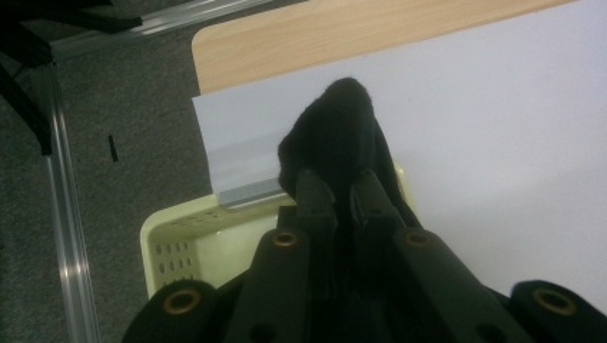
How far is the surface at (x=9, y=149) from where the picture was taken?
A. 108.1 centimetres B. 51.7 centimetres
A
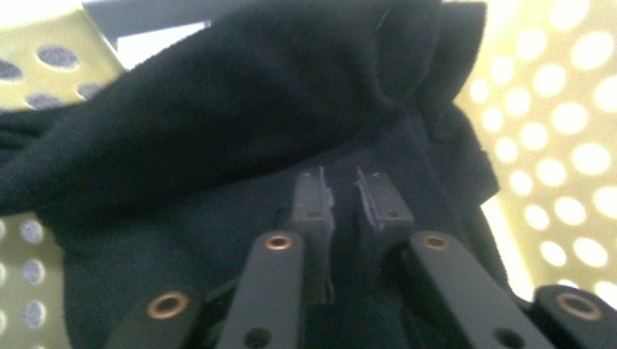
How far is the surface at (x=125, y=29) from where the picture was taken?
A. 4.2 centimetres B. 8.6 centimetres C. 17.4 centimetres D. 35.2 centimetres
C
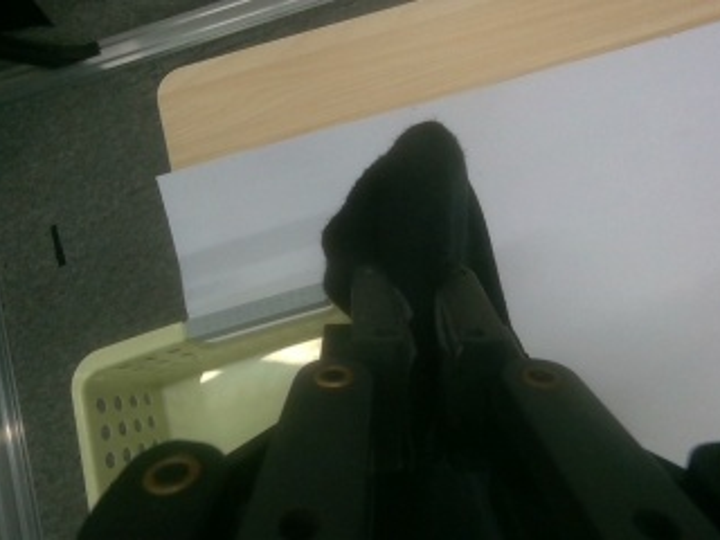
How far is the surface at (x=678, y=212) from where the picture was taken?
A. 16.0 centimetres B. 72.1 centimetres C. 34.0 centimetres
C
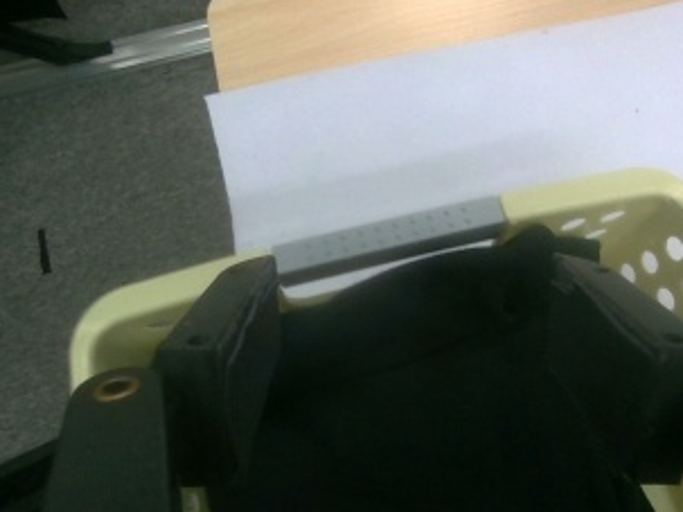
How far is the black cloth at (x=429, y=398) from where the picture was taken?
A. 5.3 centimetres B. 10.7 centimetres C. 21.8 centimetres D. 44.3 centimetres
C
